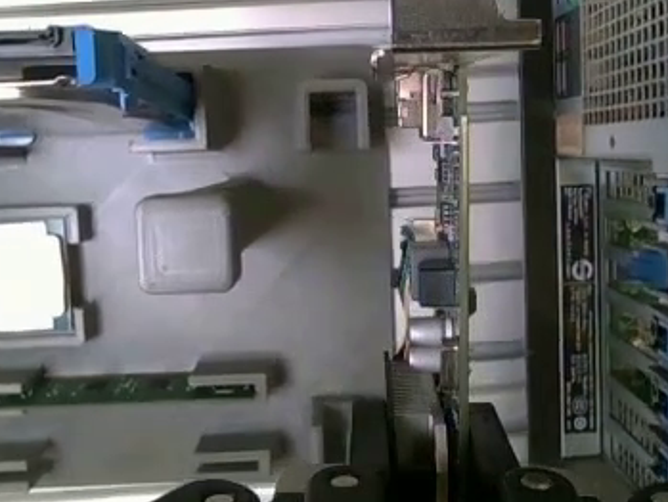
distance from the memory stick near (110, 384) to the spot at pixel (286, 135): 14.4 cm.
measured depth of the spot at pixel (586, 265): 35.0 cm.
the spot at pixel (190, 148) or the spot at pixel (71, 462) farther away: The spot at pixel (71, 462).
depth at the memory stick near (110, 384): 36.4 cm.
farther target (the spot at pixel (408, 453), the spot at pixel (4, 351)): The spot at pixel (4, 351).
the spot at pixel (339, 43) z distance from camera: 35.7 cm.
